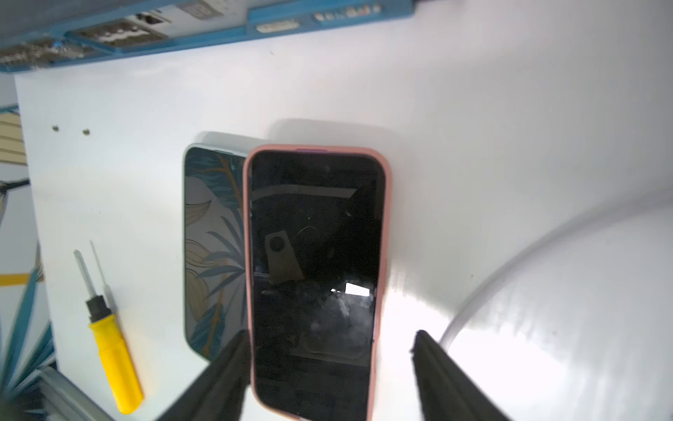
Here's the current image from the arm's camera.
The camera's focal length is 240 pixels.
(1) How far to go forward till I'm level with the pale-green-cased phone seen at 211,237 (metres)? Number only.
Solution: 0.068
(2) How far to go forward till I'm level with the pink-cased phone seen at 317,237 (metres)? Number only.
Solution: 0.037
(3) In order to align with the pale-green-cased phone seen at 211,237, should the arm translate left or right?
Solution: left
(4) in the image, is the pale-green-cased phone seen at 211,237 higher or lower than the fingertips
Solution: higher
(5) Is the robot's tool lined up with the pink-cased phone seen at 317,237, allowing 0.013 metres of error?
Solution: no
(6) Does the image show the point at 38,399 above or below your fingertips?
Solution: below
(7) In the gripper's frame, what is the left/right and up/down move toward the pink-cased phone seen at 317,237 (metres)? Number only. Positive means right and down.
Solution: (-0.008, -0.023)
